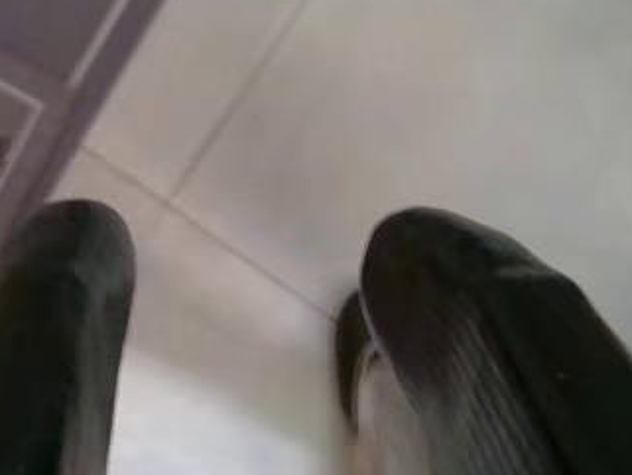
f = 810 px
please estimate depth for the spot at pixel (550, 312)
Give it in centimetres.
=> Approximately 7.3 centimetres.
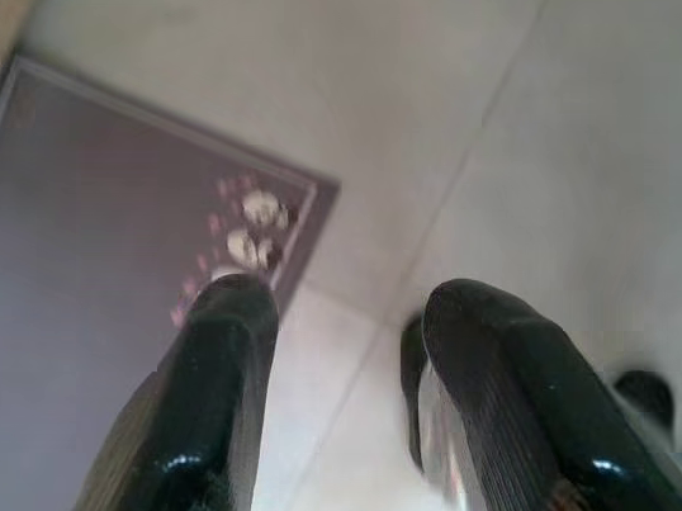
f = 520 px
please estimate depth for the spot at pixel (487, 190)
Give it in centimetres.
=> Approximately 60.6 centimetres.
